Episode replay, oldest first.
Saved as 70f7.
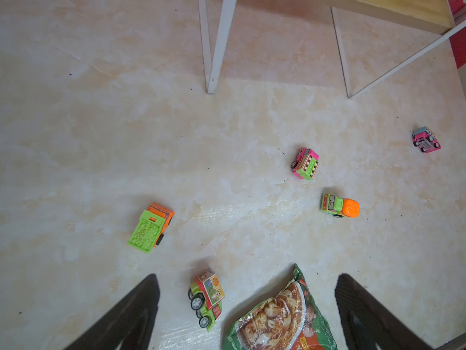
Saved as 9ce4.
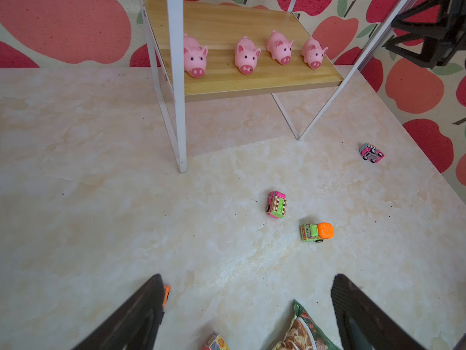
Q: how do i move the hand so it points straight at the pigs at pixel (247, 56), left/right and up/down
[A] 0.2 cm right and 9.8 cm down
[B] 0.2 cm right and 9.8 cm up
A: B
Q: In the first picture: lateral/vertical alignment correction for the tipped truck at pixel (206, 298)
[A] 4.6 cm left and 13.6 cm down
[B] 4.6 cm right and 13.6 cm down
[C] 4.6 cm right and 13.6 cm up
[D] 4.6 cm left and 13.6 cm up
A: A
